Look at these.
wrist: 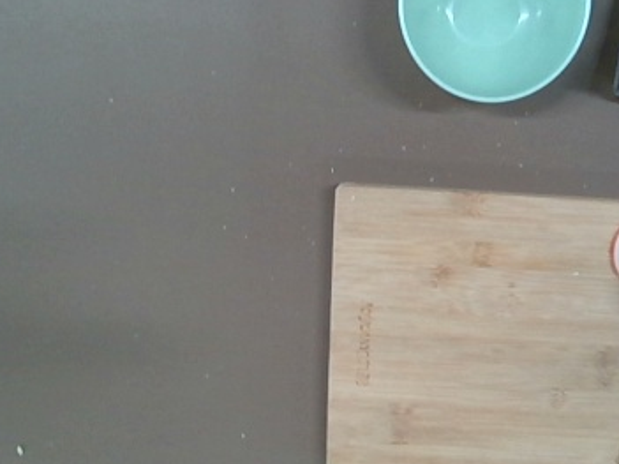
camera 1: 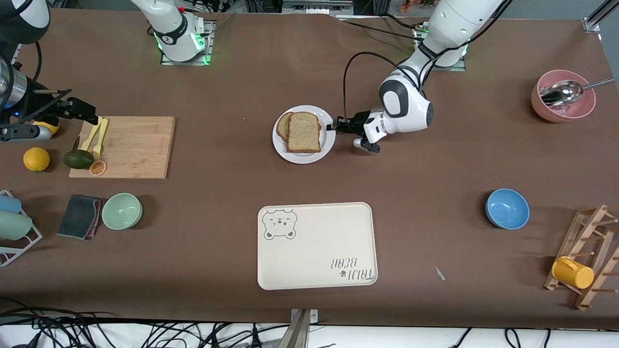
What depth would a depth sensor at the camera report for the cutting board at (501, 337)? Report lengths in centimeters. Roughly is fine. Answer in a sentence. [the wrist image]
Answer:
Measured from the camera, the cutting board at (501, 337) is 50 cm away.
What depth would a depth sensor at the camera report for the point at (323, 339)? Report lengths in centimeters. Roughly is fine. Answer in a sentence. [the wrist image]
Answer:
The distance from the camera to the point at (323, 339) comes out to 54 cm.
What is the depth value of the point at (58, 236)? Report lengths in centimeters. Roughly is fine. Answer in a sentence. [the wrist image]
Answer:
From the lens, the point at (58, 236) is about 55 cm away.
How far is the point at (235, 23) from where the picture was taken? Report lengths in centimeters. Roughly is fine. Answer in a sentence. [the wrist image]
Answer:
The depth of the point at (235, 23) is 50 cm.
